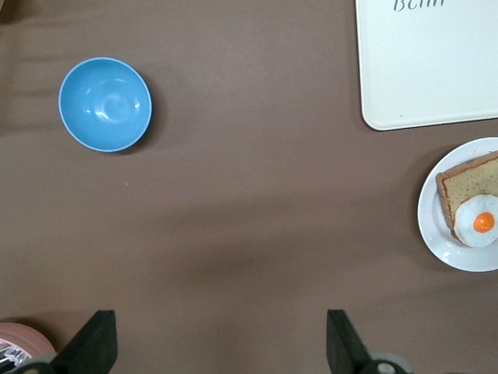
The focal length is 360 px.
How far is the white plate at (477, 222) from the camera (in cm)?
61.6
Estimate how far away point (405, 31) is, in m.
0.549
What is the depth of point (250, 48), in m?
0.554
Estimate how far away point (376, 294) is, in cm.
62.6
